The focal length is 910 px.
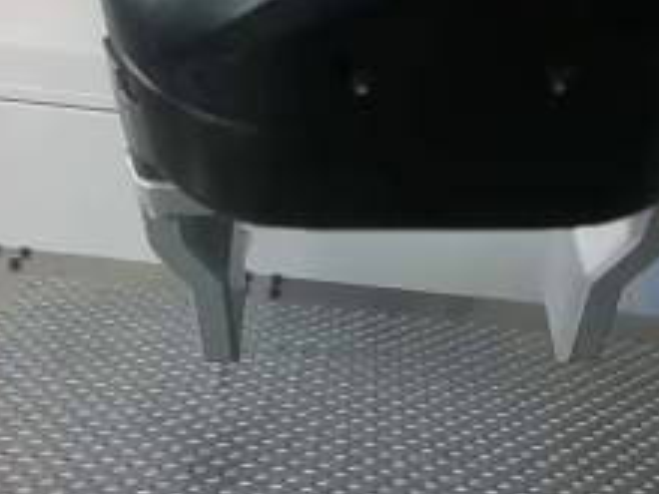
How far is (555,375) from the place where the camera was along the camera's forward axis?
2.444 ft

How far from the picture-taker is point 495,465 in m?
0.62

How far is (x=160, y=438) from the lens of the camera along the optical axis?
60.8cm

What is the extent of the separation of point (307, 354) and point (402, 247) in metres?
0.58

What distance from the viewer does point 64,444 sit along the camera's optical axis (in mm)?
593

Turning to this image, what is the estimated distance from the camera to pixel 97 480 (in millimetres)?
560

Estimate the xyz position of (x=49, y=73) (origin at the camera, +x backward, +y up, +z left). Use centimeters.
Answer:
(-138.8, 25.9, 42.0)

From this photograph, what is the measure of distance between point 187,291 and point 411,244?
53.3cm

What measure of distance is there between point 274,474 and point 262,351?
165 mm

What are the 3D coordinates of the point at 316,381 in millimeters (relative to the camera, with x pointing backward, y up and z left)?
(-699, -104, 10)

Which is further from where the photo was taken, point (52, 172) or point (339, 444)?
point (52, 172)

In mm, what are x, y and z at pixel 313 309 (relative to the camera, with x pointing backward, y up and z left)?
(-816, -57, 15)

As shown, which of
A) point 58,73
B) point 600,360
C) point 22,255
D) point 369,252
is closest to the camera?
point 600,360

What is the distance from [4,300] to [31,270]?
0.216 ft

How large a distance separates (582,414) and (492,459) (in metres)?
0.11

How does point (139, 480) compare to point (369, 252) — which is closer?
point (139, 480)

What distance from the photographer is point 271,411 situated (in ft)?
2.14

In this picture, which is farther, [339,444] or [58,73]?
[58,73]

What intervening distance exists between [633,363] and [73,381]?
463 millimetres

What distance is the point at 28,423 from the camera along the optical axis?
0.61m

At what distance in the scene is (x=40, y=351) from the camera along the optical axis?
703 mm

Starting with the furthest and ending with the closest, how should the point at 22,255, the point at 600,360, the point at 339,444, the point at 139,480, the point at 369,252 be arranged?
the point at 369,252, the point at 22,255, the point at 600,360, the point at 339,444, the point at 139,480

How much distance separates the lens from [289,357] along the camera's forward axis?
0.73 metres
